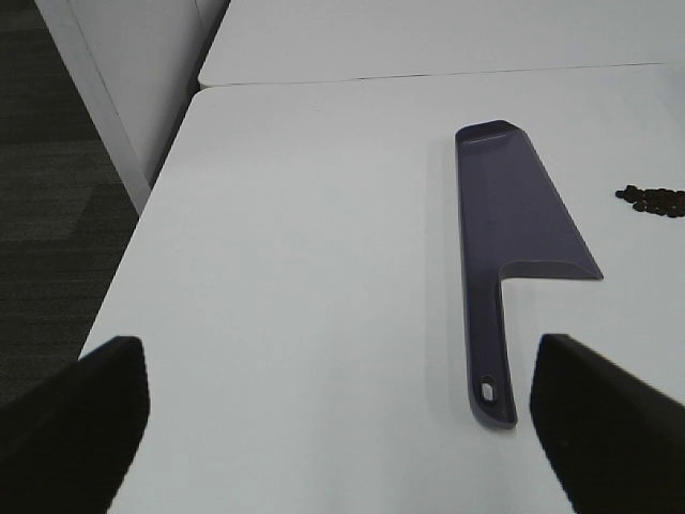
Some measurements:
1. Need the closer of the spot at pixel (645, 267) and the spot at pixel (117, 132) to the camera.
A: the spot at pixel (117, 132) B: the spot at pixel (645, 267)
B
2. how far the spot at pixel (385, 437) from the spot at pixel (383, 297)
A: 42.5 cm B: 28.0 cm C: 18.4 cm D: 12.1 cm
D
3. Pick the nearer of the spot at pixel (426, 497) and the spot at pixel (383, 297).
A: the spot at pixel (383, 297) B: the spot at pixel (426, 497)
B
4. The spot at pixel (379, 485) is how far from the camera?
A: 35.0 cm B: 69.1 cm
A
